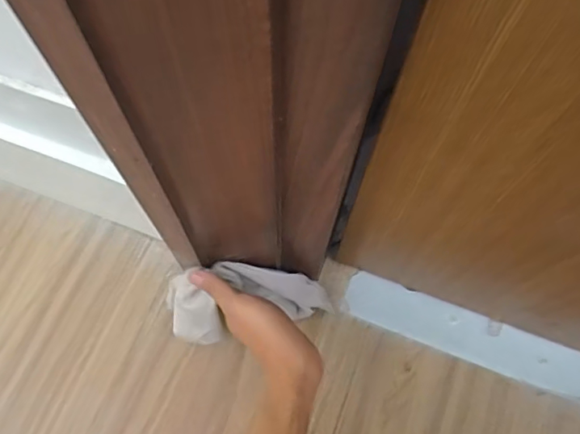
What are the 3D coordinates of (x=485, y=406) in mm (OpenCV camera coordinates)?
(216, 211, 580)

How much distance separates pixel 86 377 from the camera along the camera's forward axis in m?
0.59

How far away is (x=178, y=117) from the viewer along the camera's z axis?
0.29 meters

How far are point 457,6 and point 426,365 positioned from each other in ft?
1.48

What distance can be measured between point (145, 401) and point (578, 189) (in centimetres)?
48.1

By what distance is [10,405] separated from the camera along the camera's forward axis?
57.7cm

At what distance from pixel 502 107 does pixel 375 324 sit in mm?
376

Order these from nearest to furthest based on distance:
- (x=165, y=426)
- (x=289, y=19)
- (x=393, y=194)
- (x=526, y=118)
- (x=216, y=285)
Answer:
1. (x=289, y=19)
2. (x=526, y=118)
3. (x=393, y=194)
4. (x=216, y=285)
5. (x=165, y=426)

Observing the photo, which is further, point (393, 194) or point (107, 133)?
point (393, 194)

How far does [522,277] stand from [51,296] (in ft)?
1.71

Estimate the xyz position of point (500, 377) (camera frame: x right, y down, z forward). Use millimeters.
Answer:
(236, 180, 588)

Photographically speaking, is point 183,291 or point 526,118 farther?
point 183,291

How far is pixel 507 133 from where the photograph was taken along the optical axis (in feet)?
0.99

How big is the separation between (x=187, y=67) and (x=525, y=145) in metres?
0.20

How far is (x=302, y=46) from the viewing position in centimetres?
24.4

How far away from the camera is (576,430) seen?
572 millimetres

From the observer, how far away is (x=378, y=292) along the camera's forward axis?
615mm

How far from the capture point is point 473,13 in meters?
0.23

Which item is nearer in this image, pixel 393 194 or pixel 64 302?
pixel 393 194

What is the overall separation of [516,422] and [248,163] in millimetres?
440

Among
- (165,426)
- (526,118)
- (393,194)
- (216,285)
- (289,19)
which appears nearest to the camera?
(289,19)

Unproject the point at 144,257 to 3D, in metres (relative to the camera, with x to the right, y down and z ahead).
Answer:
(-0.178, 0.050, 0.640)

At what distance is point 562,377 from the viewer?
0.59 metres
